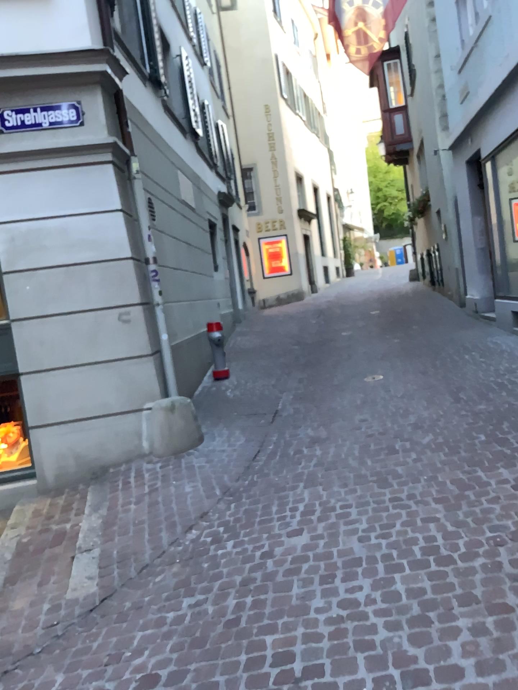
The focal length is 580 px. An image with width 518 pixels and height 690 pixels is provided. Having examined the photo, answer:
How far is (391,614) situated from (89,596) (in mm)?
1677

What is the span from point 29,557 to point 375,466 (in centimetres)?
233

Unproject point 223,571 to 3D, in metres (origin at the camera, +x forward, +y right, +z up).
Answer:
(2.98, -0.17, -1.20)

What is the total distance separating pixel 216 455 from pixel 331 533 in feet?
6.14

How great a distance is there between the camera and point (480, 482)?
10.8 feet

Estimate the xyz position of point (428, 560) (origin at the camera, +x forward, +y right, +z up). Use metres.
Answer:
(2.62, 0.77, -1.01)

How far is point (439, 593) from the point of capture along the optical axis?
2.36 meters

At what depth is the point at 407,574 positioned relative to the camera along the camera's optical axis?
8.36 feet

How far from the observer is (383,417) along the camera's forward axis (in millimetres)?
4840

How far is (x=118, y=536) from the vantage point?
3699 millimetres

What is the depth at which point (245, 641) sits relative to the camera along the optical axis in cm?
234

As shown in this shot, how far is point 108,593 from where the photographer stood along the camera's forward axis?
3.09 meters

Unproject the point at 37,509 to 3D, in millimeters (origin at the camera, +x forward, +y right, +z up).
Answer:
(4582, -1734, -1357)

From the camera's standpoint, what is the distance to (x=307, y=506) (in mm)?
3498

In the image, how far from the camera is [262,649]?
2258mm
